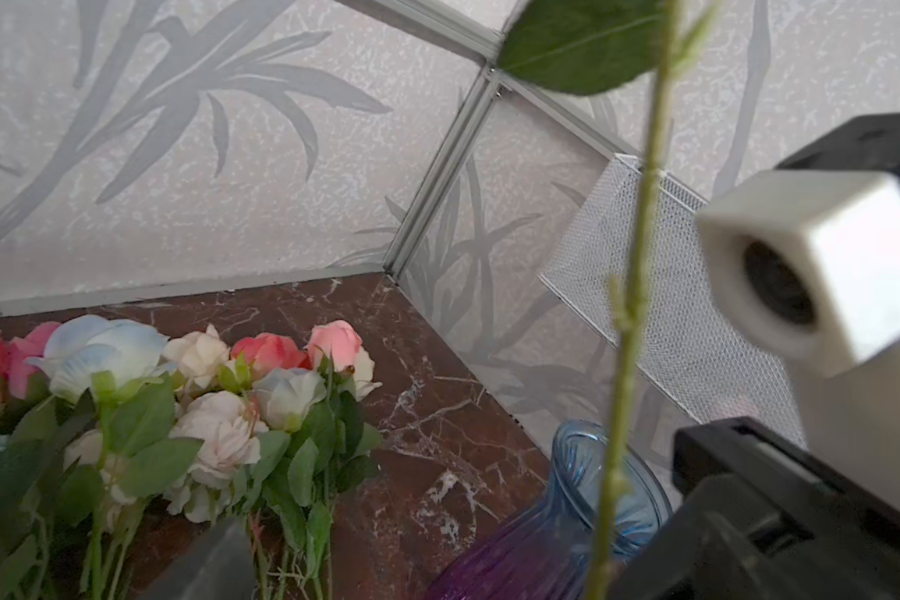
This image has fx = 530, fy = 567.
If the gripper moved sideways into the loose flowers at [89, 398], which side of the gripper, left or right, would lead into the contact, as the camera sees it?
left
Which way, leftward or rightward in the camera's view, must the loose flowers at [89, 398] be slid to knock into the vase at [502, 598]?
rightward
